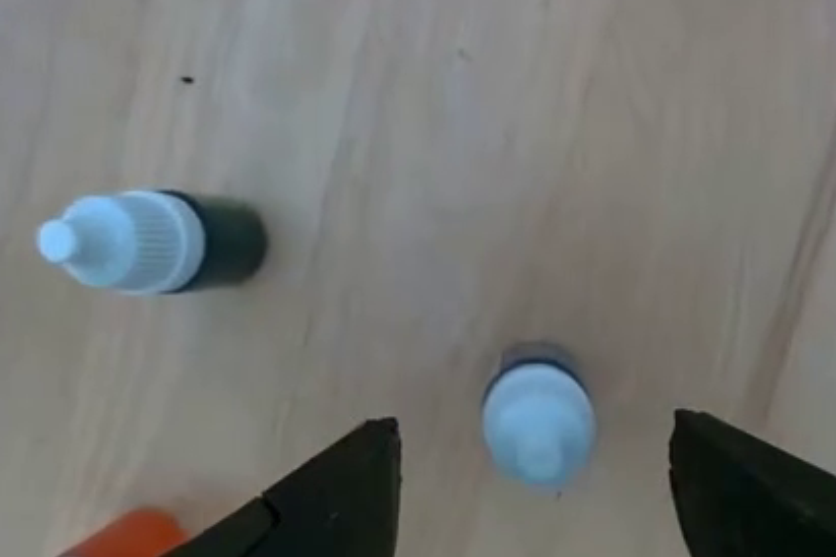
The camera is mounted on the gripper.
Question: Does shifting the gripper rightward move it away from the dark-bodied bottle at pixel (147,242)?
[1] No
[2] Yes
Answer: 2

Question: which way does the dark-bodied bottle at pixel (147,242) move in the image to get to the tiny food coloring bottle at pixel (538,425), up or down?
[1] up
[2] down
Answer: 2

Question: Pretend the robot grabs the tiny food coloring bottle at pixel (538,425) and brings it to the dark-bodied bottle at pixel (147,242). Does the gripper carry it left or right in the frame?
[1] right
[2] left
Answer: 2

